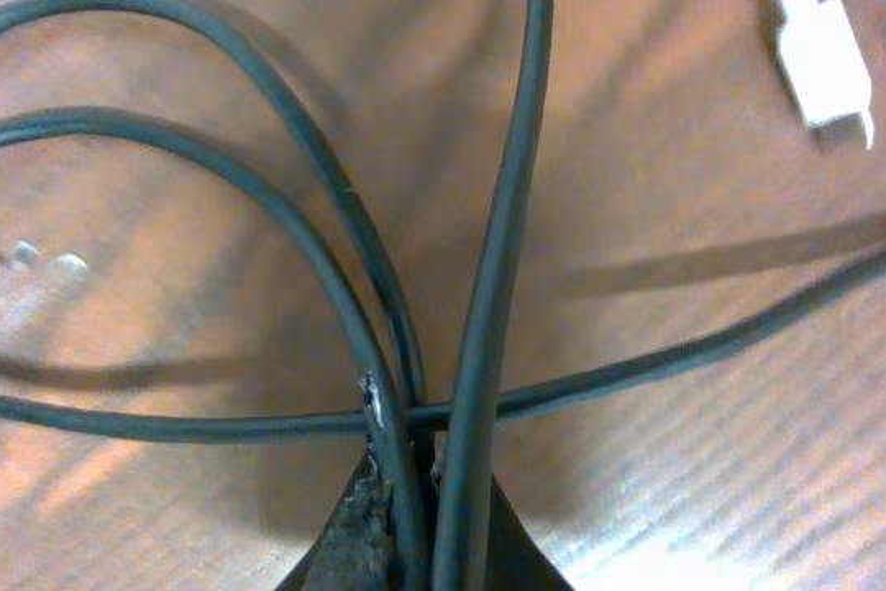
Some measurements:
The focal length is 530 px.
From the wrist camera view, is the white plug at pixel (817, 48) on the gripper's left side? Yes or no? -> No.
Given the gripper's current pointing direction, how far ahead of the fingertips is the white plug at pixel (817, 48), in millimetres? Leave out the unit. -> 38
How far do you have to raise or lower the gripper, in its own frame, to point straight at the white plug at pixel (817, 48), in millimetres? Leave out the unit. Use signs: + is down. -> -72
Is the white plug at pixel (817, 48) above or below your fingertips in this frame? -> Above.
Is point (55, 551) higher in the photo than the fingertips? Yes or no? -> No.
